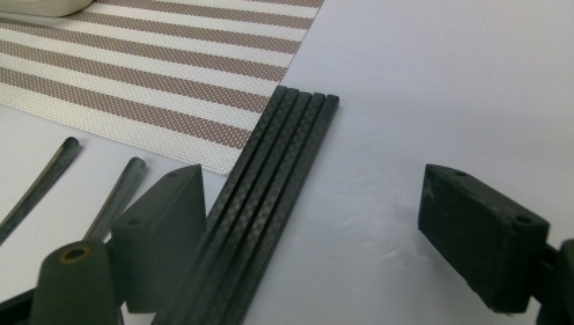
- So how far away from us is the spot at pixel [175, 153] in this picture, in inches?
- roughly 5.6 in
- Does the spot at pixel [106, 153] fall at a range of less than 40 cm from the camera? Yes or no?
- yes
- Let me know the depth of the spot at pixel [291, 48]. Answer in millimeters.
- roughly 170 mm
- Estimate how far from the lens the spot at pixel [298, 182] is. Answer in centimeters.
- roughly 12.0 cm
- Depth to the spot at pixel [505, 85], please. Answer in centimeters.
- roughly 13.7 cm
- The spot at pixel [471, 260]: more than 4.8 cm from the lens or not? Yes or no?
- yes
